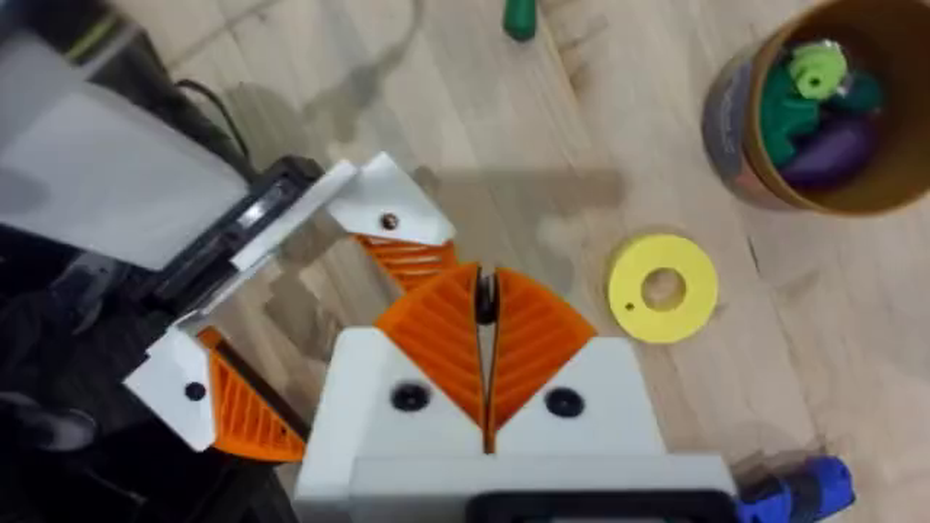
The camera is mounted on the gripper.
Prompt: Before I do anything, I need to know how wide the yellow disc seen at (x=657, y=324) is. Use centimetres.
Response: About 8.8 cm across.

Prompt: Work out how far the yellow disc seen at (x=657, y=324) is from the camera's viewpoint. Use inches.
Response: It's about 17.0 in away.

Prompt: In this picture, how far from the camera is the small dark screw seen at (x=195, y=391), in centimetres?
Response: It's 26.6 cm away.

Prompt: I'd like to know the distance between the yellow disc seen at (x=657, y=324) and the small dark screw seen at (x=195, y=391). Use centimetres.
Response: roughly 33.3 cm

